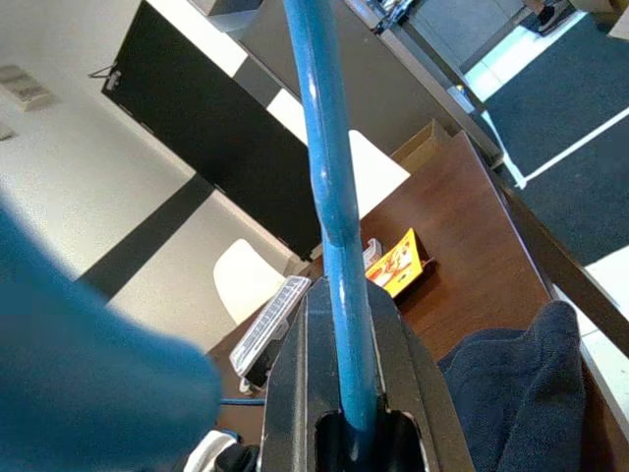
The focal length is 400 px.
What's the z-distance of point (330, 230) from the camera (m)? Answer: 0.062 metres
Estimate the camera's range to point (572, 319). Report lengths in m. Answer: 0.210 metres
How far away does point (16, 295) sit from the point where this was shot (m)? Answer: 0.084 metres
what depth is point (374, 445) at
Report lengths in m. Answer: 0.065 metres
Compute the norm of the vector from point (16, 295) to point (572, 319). Report lengths in m. Answer: 0.237 metres
Please identify which of point (37, 340) and point (564, 382) is nearest the camera. Answer: Point (37, 340)
